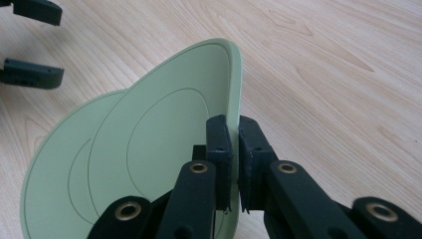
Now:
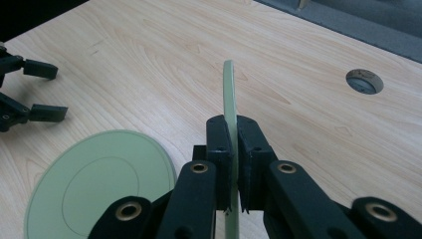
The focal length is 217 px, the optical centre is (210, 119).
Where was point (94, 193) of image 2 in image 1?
[109, 170]
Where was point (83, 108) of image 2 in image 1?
[95, 57]
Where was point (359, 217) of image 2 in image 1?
on the gripper
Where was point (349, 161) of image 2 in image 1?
out of view
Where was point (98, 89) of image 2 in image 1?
[114, 34]
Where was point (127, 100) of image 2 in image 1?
[152, 51]
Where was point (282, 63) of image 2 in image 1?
[360, 15]
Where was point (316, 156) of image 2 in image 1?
[414, 147]
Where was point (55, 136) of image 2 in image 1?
[60, 91]
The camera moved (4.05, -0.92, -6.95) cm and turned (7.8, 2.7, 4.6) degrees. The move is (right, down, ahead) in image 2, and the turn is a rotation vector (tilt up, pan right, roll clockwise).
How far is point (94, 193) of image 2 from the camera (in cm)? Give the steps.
Same point in image 1: (109, 170)
Lens distortion: small
With the camera's turn undone = (109, 170) rotated by (-7.8, -2.7, -4.6) degrees = (97, 213)
Parallax in y = 213 - 193 = 20 px
Pixels from centre = 213 - 119 = 94 px
Depth = (focal length × move down - pixels from centre × move ahead) / parallax = (217 × (-0.92) - 94 × (-6.95)) / 20 = (-199.64 - (-653.3)) / 20 = 453.66 / 20 = 22.7 cm
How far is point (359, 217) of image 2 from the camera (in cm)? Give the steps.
Same point in image 1: it moves with the camera, so can't triangulate
Depth by eye ≈ 5.4 cm
